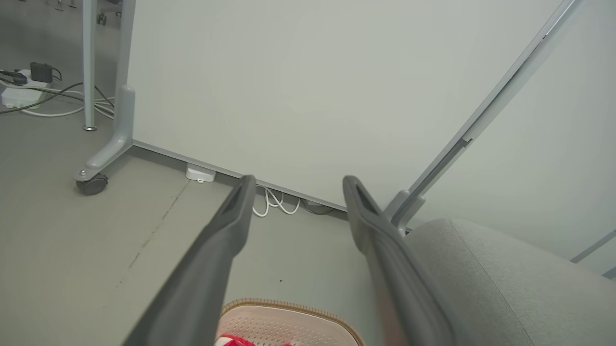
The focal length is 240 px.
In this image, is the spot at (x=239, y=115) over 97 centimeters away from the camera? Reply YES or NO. NO
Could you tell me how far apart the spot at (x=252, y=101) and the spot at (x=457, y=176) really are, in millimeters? 757 millimeters
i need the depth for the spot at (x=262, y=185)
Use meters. 0.821 meters
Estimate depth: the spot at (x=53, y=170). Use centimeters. 59.5 centimeters
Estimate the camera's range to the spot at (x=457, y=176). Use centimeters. 84.4 centimeters
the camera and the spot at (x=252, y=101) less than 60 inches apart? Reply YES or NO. YES
